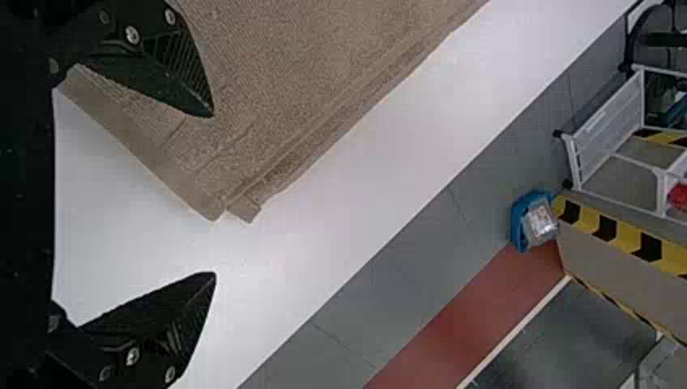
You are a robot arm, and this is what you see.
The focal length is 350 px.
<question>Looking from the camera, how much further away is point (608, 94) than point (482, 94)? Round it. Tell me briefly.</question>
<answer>5 feet.</answer>
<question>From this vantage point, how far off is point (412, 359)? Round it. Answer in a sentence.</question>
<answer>It's 7 feet away.</answer>
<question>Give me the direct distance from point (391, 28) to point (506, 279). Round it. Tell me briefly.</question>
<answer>About 7 feet apart.</answer>
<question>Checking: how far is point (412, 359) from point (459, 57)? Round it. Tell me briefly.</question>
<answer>About 7 feet, straight-line.</answer>
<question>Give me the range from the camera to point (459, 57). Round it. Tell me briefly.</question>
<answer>Depth: 1 foot.</answer>
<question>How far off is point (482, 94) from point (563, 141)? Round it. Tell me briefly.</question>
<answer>Best guess: 6 feet.</answer>
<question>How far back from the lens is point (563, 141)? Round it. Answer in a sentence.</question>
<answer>That's 6 feet.</answer>
